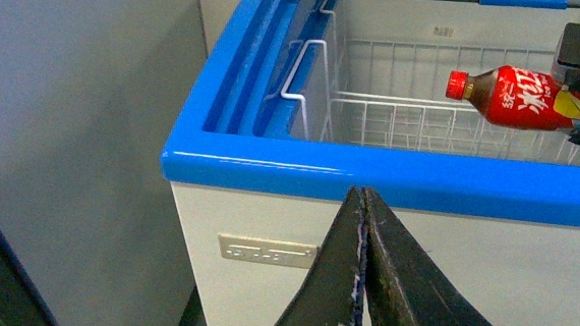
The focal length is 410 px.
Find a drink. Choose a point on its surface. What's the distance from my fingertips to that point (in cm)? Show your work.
Where the fingertips would meet: pixel (359, 201), depth ≈ 10.2 cm
Drink: pixel (514, 97), depth ≈ 34.7 cm
Forward = object depth − fingertip depth = 34.7 − 10.2 = 24.5 cm
Right of the fingertips ≈ 15.5 cm
Down from the fingertips ≈ -3.7 cm
Distance = √(forward² + right² + down²) = √(24.5² + 15.5² + (-3.7)²) = 29.2 cm
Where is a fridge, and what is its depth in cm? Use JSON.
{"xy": [528, 231], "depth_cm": 23.6}
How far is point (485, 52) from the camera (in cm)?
72.6
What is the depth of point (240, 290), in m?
0.31
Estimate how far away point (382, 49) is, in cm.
74.8
